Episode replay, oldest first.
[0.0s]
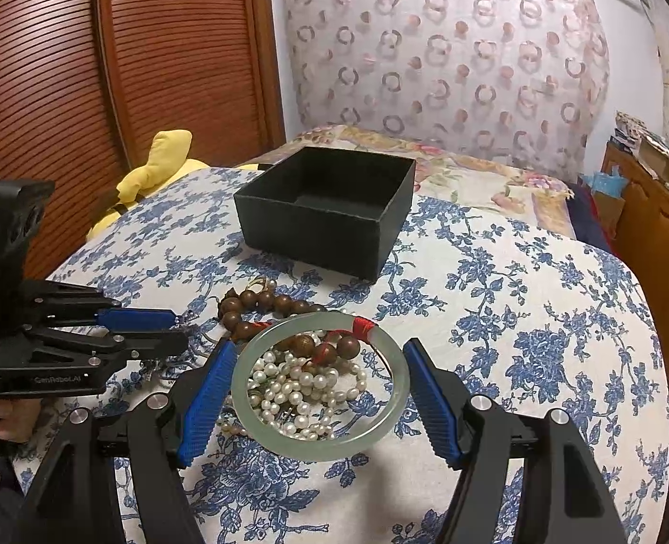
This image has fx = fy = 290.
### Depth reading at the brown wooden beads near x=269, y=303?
Approx. 203 millimetres

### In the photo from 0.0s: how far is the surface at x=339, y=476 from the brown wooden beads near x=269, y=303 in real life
Approx. 125 millimetres

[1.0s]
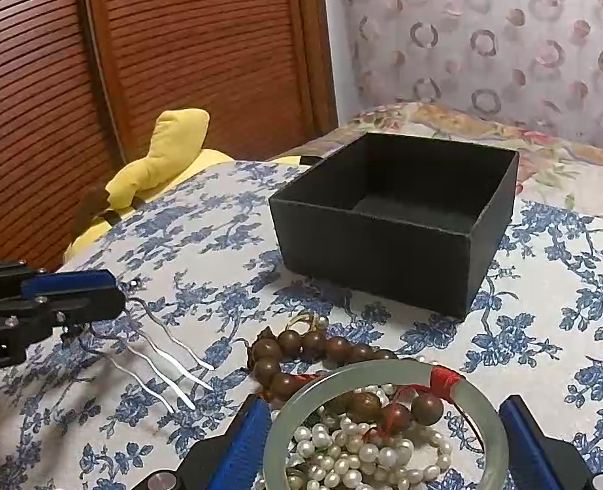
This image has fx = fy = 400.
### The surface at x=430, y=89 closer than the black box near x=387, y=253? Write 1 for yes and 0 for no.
0

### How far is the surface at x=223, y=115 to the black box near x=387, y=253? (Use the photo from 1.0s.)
Approx. 1018 millimetres

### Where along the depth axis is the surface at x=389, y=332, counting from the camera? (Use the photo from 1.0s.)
Approx. 213 millimetres

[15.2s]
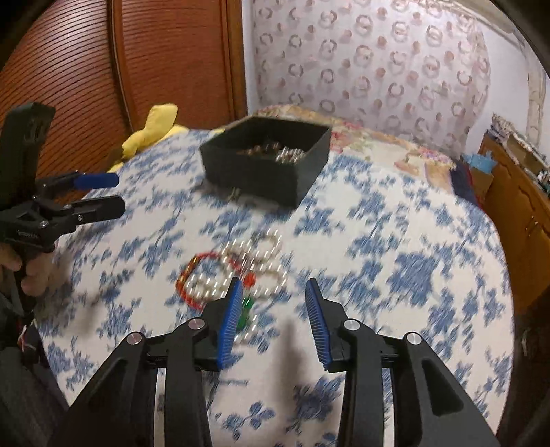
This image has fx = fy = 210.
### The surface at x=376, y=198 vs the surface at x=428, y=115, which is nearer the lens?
The surface at x=376, y=198

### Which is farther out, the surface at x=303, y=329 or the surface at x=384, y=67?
The surface at x=384, y=67

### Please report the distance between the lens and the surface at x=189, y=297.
Approx. 161 millimetres

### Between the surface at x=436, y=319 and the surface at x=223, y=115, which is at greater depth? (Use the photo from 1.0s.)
The surface at x=223, y=115

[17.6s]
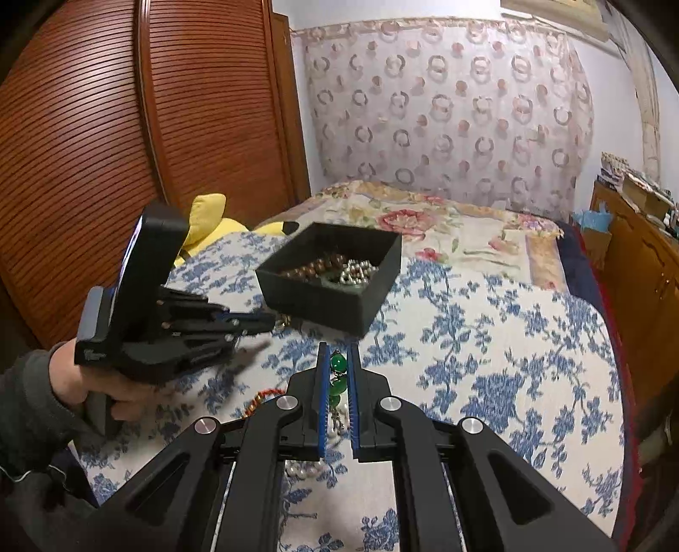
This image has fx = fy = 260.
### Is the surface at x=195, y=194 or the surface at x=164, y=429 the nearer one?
The surface at x=164, y=429

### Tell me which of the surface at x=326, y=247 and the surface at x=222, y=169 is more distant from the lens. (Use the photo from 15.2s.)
The surface at x=222, y=169

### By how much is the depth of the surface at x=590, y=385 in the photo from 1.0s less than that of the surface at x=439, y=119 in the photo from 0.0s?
1578 millimetres

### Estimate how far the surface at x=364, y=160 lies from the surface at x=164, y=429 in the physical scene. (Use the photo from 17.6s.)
Approx. 2242 millimetres

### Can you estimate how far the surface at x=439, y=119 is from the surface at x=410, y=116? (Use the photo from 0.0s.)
Approx. 207 millimetres

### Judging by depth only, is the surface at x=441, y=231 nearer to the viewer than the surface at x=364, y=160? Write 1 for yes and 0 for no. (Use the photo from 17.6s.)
1

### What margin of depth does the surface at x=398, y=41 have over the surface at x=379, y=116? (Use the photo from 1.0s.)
Approx. 619 millimetres

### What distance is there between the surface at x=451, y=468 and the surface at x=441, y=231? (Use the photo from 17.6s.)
Approx. 1073 millimetres

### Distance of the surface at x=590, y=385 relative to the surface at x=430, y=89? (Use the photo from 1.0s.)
Approx. 2150 millimetres

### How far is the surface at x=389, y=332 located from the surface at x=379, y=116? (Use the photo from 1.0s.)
Approx. 1271 millimetres

